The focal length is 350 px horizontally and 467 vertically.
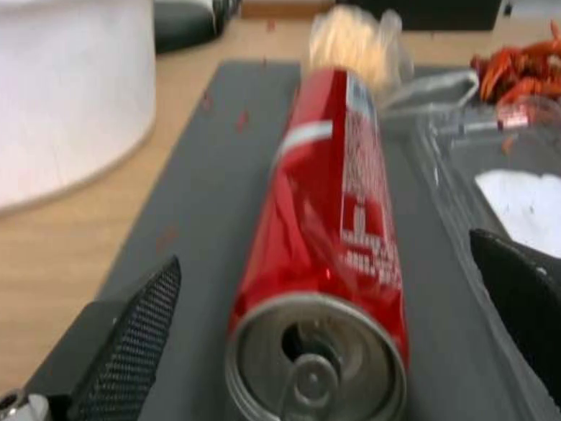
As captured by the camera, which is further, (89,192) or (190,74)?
(190,74)

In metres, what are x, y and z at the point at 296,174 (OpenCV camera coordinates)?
(0.006, -0.010, 0.135)

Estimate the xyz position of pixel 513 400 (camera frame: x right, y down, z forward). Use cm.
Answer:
(9.2, 5.6, 13.2)

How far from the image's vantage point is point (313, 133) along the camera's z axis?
0.506 ft

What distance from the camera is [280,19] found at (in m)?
0.55

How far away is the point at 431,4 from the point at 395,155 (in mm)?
319

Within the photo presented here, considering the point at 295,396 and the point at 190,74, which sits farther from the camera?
the point at 190,74

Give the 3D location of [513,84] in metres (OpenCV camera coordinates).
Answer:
(0.205, -0.083, 0.299)

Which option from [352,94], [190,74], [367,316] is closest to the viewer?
[367,316]

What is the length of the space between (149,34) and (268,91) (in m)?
0.12

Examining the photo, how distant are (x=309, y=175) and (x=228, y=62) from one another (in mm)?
309

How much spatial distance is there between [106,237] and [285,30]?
14.92 inches

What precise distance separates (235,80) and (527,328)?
329 millimetres

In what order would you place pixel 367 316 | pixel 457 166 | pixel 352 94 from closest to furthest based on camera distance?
pixel 367 316 → pixel 352 94 → pixel 457 166

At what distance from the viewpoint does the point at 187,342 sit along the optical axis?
0.16 metres

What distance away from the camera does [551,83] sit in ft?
0.91

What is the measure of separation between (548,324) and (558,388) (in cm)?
1.1

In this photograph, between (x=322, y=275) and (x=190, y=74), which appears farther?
(x=190, y=74)

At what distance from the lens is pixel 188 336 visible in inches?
6.24

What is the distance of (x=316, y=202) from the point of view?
121 millimetres

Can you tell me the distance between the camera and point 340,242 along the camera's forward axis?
10.8 centimetres

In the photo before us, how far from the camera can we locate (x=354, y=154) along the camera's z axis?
0.14 meters

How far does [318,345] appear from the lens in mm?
105
